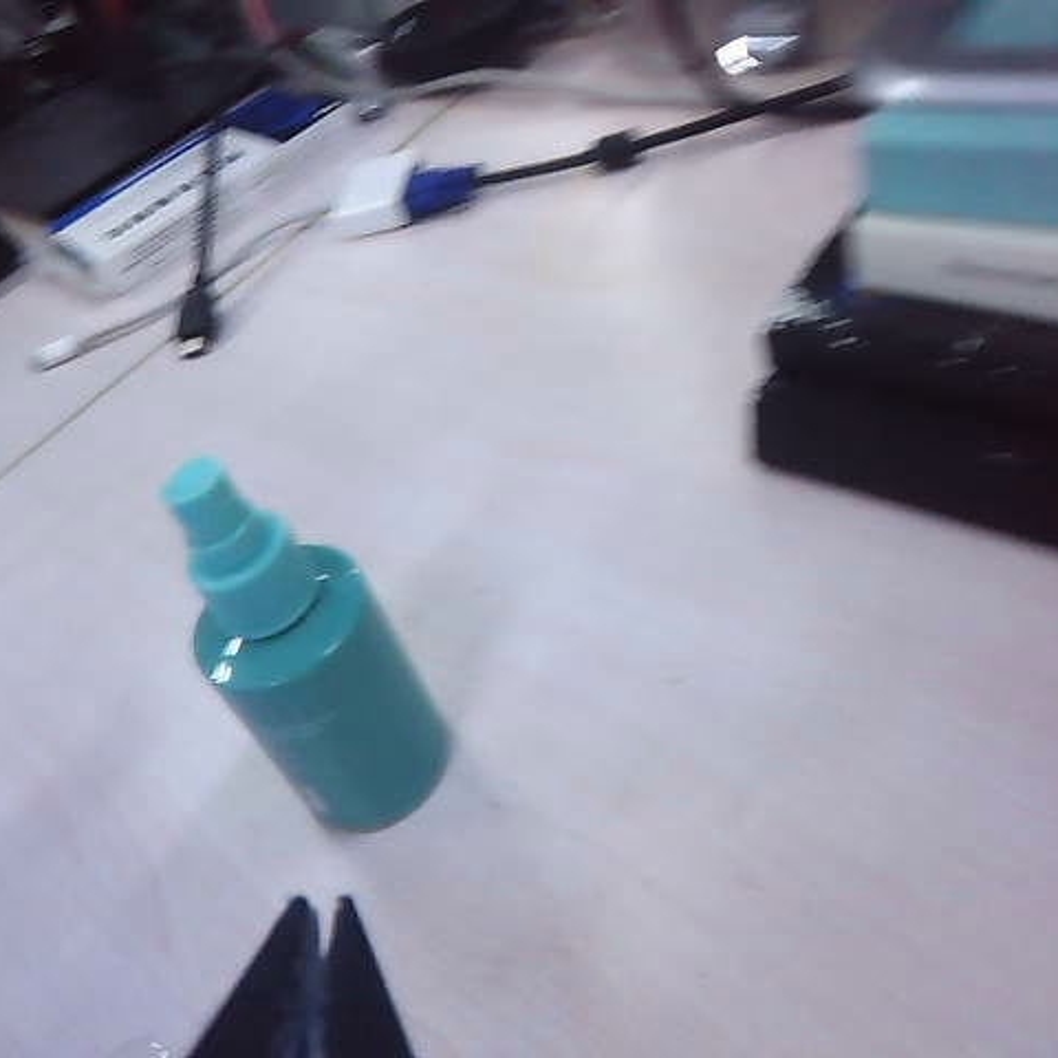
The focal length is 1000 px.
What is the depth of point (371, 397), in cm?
43.1
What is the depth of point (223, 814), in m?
0.302
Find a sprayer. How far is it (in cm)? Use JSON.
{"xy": [307, 686], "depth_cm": 23.9}
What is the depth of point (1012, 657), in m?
0.256
